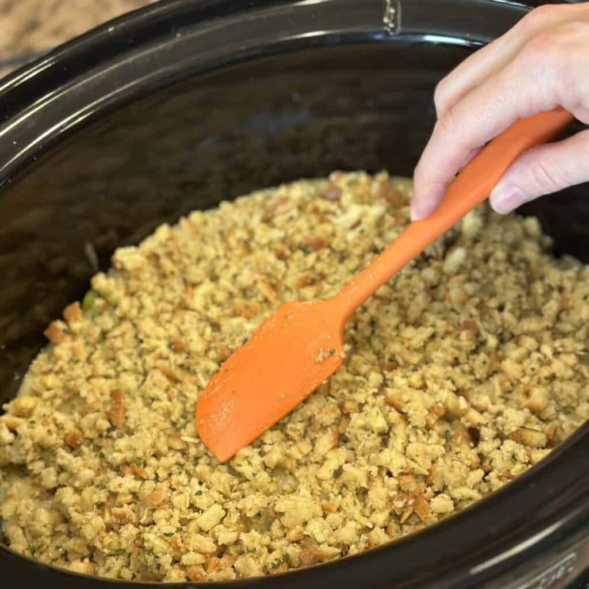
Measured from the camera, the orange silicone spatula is 0.575 meters away.
